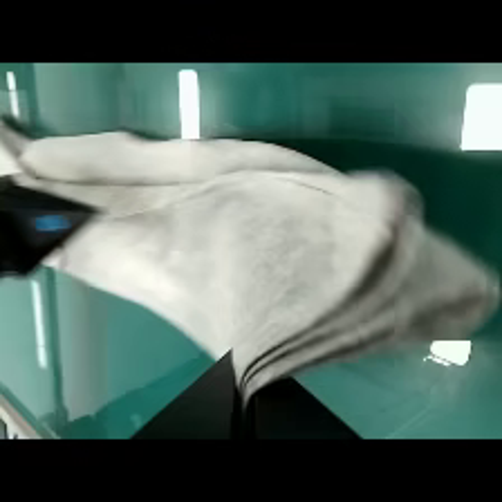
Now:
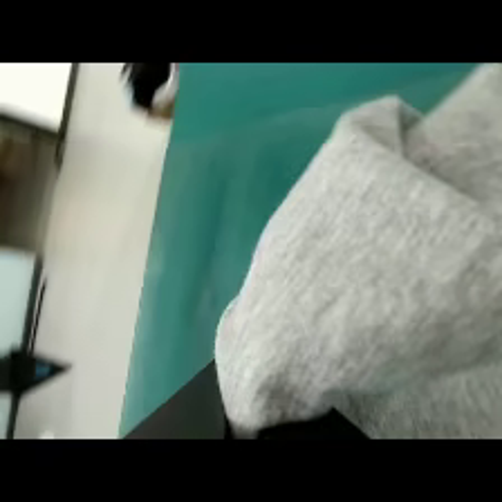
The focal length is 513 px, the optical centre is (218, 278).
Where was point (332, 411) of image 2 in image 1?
on the gripper
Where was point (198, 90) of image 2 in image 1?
out of view
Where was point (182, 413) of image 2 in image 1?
on the gripper
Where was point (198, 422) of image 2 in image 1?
on the gripper
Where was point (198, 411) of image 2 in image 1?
on the gripper
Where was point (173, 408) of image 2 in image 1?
on the gripper
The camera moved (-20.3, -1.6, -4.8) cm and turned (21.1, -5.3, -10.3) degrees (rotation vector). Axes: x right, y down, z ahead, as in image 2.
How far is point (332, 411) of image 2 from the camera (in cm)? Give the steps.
Match in image 1: it moves with the camera, so can't triangulate
Depth by eye ≈ 11.6 cm
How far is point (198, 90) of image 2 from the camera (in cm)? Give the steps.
Match in image 1: out of view, so can't triangulate
Depth by eye ≈ 74.6 cm
